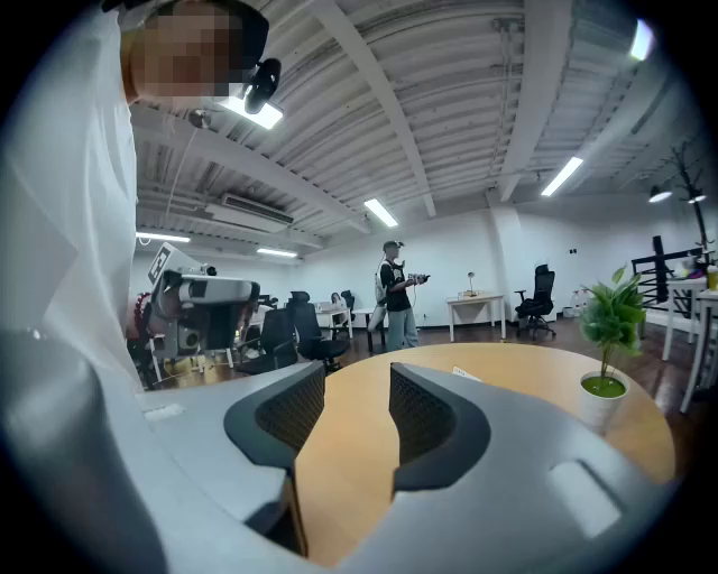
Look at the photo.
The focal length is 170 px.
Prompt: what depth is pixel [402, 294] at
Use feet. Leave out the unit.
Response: 7.1

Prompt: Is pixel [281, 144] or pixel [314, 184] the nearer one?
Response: pixel [281, 144]

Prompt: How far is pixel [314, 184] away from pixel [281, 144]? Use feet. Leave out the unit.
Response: 3.3

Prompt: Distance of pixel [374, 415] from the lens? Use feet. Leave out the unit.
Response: 1.3

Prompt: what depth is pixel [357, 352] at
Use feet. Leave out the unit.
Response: 9.7

